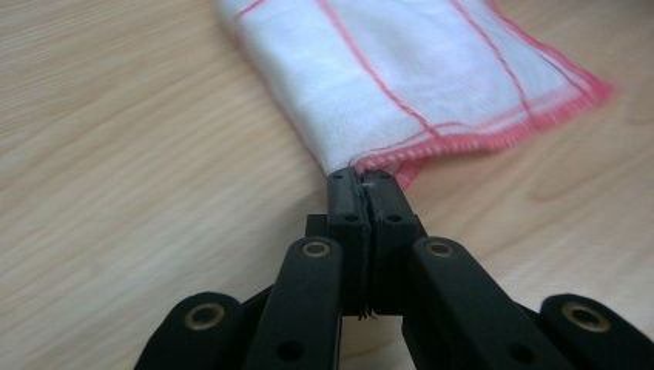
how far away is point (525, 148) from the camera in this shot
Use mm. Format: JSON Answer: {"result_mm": 126}
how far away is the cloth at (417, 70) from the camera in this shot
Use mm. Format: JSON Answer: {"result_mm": 131}
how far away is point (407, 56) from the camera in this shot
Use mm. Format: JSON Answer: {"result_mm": 135}
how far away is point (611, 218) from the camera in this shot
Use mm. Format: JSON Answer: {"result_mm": 113}
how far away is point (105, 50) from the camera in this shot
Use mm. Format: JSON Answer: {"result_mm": 152}
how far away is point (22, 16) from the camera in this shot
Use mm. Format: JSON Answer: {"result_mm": 163}
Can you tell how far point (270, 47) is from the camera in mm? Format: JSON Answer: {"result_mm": 132}
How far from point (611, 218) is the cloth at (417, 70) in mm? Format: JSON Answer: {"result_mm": 85}
